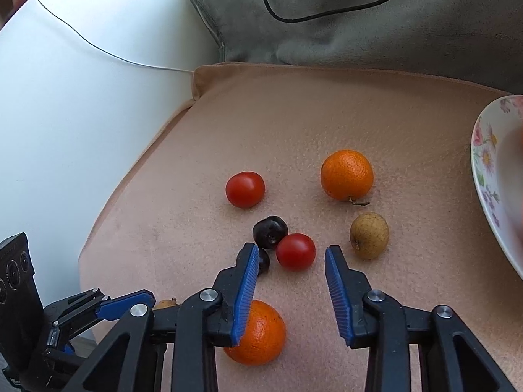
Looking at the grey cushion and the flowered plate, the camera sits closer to the flowered plate.
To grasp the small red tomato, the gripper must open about 1.0 inches.
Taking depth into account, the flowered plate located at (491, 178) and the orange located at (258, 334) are 6.6 inches apart.
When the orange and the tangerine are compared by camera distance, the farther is the tangerine.
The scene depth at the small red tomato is 5.6 inches.
